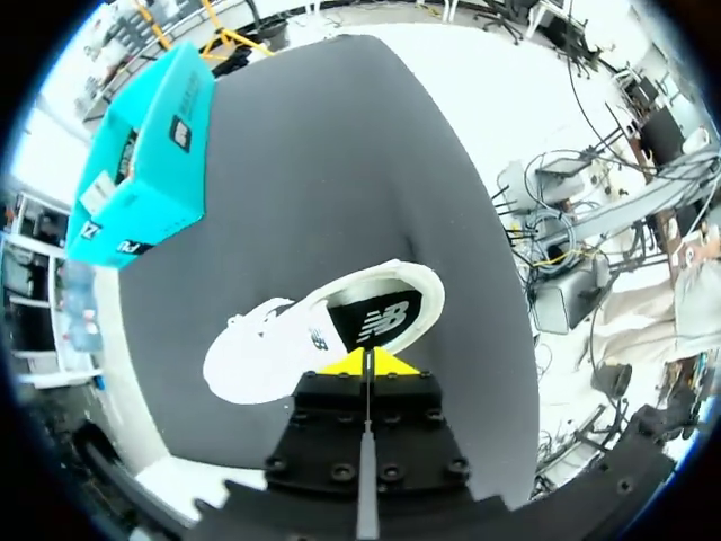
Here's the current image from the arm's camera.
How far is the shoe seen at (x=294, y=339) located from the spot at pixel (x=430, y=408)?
Approximately 13.4 cm.
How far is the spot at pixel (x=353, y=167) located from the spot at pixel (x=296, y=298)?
Approximately 18.7 cm.
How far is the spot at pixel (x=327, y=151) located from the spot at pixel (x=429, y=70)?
Approximately 165.3 cm.
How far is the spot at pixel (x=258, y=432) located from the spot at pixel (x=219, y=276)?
Approximately 23.1 cm.
